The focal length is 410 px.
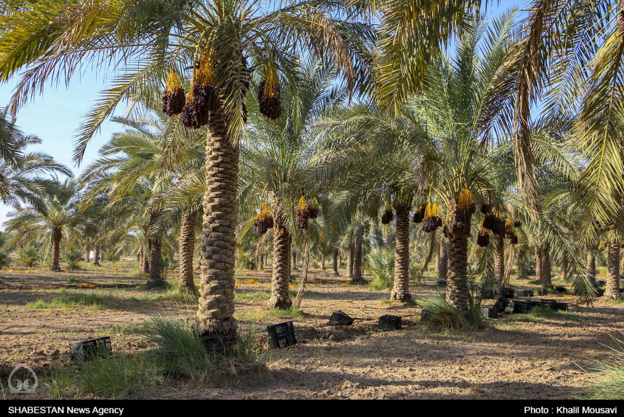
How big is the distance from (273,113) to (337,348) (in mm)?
4540

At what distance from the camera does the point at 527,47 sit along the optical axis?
5.20 meters

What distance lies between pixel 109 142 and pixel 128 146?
4.59 ft

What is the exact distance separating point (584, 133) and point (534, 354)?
13.9 ft

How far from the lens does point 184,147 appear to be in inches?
379

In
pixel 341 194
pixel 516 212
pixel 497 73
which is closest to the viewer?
pixel 497 73

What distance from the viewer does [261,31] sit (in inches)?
262

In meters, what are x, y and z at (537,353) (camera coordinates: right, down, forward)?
(4.22, 2.72, 7.58)

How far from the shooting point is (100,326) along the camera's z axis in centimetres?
918

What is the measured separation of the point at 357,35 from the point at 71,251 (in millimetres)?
36363

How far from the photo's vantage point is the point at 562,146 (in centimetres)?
906

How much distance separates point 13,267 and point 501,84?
37.0 m

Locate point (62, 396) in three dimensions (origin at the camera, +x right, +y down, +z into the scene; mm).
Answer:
(-2842, 2134, 4622)

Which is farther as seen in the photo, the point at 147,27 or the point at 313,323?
the point at 313,323

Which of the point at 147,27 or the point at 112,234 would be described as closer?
the point at 147,27

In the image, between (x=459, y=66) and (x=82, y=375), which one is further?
(x=459, y=66)

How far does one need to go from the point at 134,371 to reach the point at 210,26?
5.34 meters

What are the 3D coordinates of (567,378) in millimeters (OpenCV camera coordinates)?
(3691, 2455, 5843)

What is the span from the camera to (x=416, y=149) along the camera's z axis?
9756mm

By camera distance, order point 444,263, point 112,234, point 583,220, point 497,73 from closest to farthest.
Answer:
1. point 583,220
2. point 497,73
3. point 112,234
4. point 444,263

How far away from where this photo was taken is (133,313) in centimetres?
1133

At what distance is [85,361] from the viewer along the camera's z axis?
581 cm

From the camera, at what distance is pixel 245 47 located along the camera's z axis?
6.43 meters
